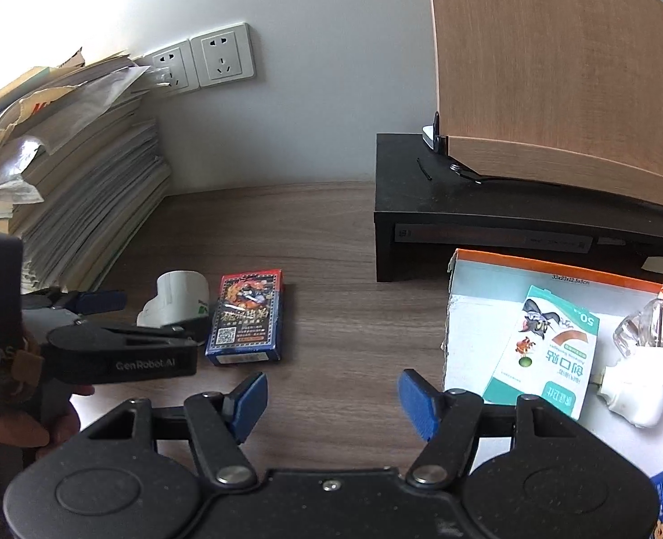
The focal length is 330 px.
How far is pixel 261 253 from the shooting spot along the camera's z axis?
36.0cm

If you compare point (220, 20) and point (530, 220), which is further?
point (220, 20)

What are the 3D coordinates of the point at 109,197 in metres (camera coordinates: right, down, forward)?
(-0.293, -0.102, 0.366)

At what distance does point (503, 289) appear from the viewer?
261 millimetres

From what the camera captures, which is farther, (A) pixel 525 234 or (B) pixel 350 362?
(A) pixel 525 234

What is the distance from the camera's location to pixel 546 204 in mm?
254

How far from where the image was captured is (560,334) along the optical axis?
7.85 inches

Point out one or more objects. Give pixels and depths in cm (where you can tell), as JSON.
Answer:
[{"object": "adapter", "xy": [176, 301], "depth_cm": 24.5}, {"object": "plaster box", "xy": [545, 346], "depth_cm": 19.5}, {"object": "open cardboard box", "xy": [469, 292], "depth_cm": 27.4}, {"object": "black monitor riser", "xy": [487, 211], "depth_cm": 24.9}, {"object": "white night-light plug", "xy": [640, 373]}, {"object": "wooden panel", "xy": [554, 71], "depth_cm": 22.7}]

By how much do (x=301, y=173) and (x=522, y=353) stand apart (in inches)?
15.20

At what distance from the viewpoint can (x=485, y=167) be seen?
0.273m

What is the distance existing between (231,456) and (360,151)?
0.437 m

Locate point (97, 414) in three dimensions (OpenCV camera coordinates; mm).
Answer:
(-207, 122, 220)

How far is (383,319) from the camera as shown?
0.901ft

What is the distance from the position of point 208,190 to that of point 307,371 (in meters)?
0.390

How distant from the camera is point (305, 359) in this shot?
0.254m

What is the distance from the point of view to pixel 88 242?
324mm

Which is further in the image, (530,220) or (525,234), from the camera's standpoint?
(525,234)

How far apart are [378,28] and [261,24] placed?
0.147 metres
